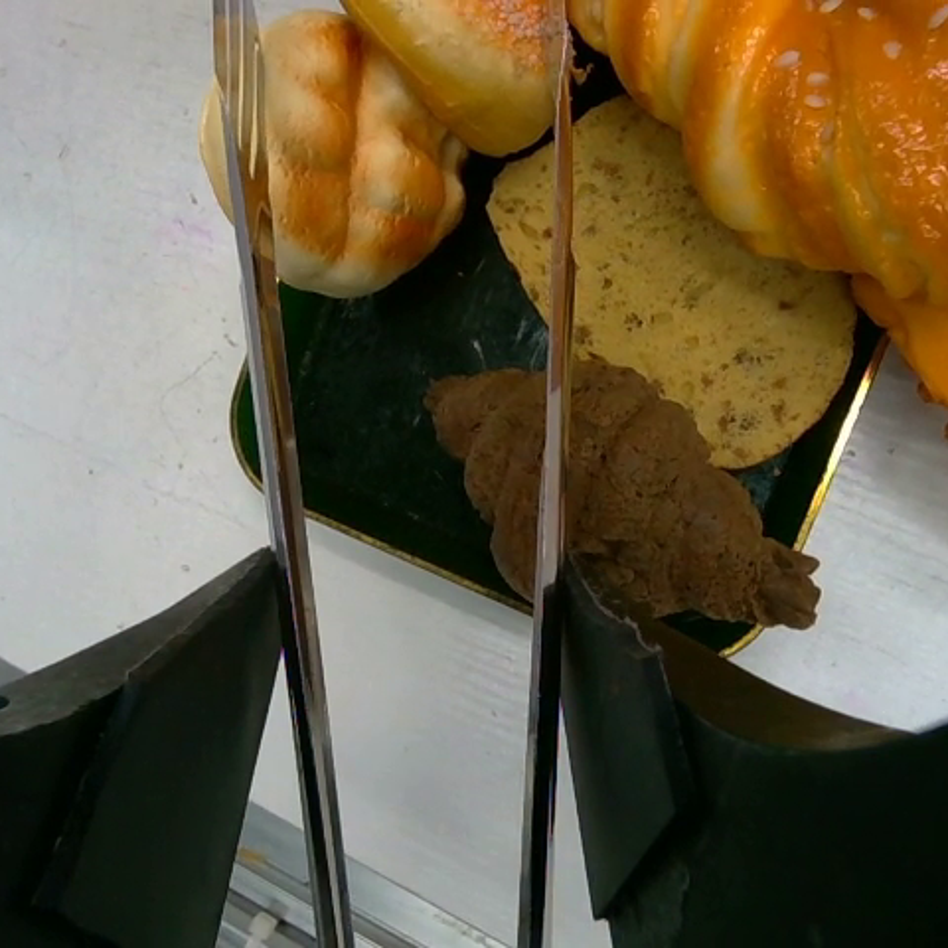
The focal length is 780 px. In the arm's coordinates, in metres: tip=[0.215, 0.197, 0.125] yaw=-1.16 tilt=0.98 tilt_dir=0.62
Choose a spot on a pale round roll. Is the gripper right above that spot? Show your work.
Pale round roll: at (471, 58)
Going straight down, the gripper lands at: (490, 561)
Error right in the picture: about 0.002 m
Error up in the picture: about 0.121 m
Picture right, in the arm's axes = (cos(yaw), sin(yaw)) = (cos(-1.16), sin(-1.16)) = (0.399, -0.917)
Picture up, in the arm's axes = (-sin(yaw), cos(yaw)) = (0.917, 0.399)
Move = error right * picture right + error up * picture up = 0.002 * (0.399, -0.917) + 0.121 * (0.917, 0.399) = (0.112, 0.046) m
Target = tip + move = (0.215, 0.197) + (0.112, 0.046) = (0.327, 0.243) m
Length of the move = sqrt(0.112^2 + 0.046^2) = 0.121 m
Lined up (within 0.02 m)? 0.121 >= 0.02, so no
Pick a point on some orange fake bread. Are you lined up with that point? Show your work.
Orange fake bread: at (891, 139)
Going straight down, the gripper lands at: (490, 561)
Error right in the picture: about 0.089 m
Error up in the picture: about 0.084 m
Picture right, in the arm's axes = (cos(yaw), sin(yaw)) = (cos(-1.16), sin(-1.16)) = (0.399, -0.917)
Picture up, in the arm's axes = (-sin(yaw), cos(yaw)) = (0.917, 0.399)
Move = error right * picture right + error up * picture up = 0.089 * (0.399, -0.917) + 0.084 * (0.917, 0.399) = (0.113, -0.048) m
Target = tip + move = (0.215, 0.197) + (0.113, -0.048) = (0.328, 0.149) m
Length of the move = sqrt(0.113^2 + (-0.048)^2) = 0.123 m
Lined up (within 0.02 m)? 0.123 >= 0.02, so no
